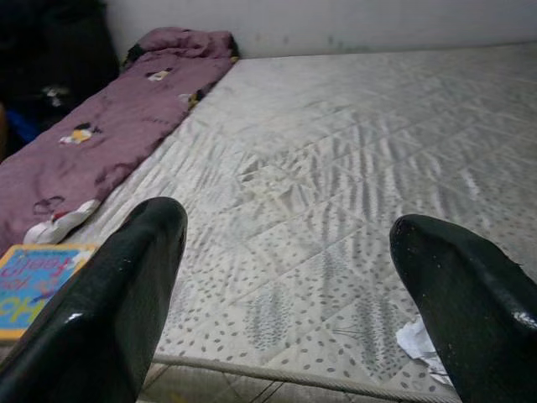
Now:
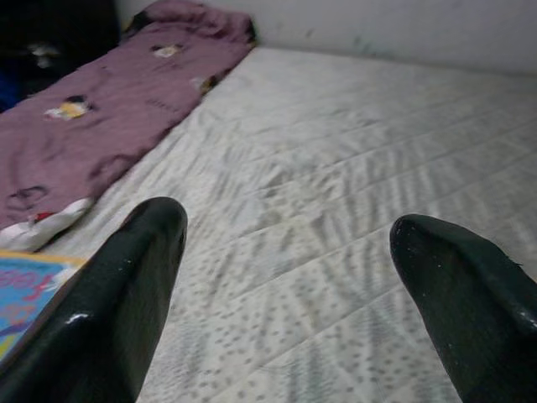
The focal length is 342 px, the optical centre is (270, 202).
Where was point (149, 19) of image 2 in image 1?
[143, 50]
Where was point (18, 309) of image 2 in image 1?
[45, 283]
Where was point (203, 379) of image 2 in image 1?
[187, 315]
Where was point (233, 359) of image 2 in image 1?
[211, 300]
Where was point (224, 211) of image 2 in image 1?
[207, 196]
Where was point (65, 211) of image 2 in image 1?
[78, 211]
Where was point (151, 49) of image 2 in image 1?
[145, 75]
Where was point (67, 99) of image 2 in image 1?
[76, 127]
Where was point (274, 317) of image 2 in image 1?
[245, 268]
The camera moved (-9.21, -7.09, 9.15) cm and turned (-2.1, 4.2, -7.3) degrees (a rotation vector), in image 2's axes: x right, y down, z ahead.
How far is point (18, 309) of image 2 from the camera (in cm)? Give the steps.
In image 1: (45, 283)
Lens distortion: small
Corrected for the turn = (45, 283) rotated by (2.1, -4.2, 7.3) degrees = (1, 242)
Disparity in y = 242 − 309 = -67 px
Pixels from centre = 242 − 202 = 40 px
Depth = (focal length × move down − pixels from centre × move ahead) ÷ disparity = (342 × (-7.09) − 40 × 9.15) ÷ (-67) = (-2424.78 − 366) ÷ (-67) = -2790.78 ÷ (-67) = 41.7 cm
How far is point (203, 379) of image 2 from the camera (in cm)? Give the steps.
In image 1: (187, 315)
Lens distortion: small
Corrected for the turn = (187, 315) rotated by (2.1, -4.2, 7.3) degrees = (148, 290)
Disparity in y = 290 − 379 = -89 px
Pixels from centre = 290 − 202 = 88 px
Depth = (focal length × move down − pixels from centre × move ahead) ÷ disparity = (342 × (-7.09) − 88 × 9.15) ÷ (-89) = (-2424.78 − 805.2) ÷ (-89) = -3229.98 ÷ (-89) = 36.3 cm
